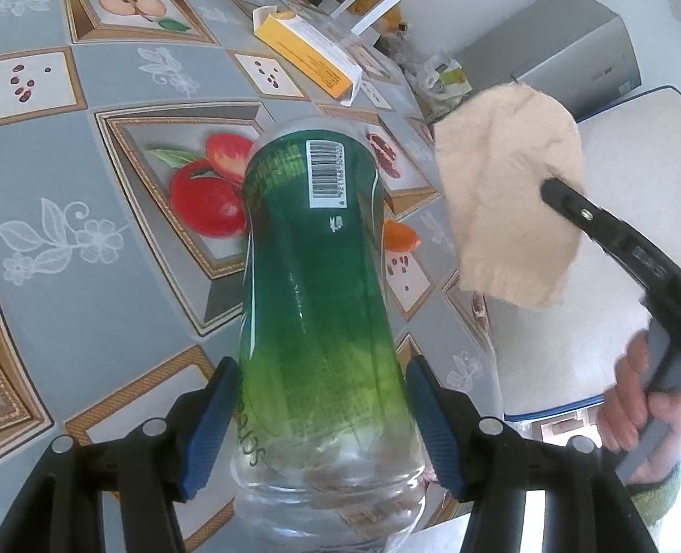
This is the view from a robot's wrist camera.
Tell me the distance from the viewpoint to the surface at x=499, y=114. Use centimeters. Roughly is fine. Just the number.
19
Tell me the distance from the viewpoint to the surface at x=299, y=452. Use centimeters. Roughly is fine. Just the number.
9
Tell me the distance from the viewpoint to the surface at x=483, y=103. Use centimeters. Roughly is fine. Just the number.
20
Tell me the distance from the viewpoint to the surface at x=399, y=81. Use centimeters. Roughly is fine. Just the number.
56
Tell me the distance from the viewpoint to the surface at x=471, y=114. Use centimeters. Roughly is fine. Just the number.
20
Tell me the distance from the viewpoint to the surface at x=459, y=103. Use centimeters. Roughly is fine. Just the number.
165
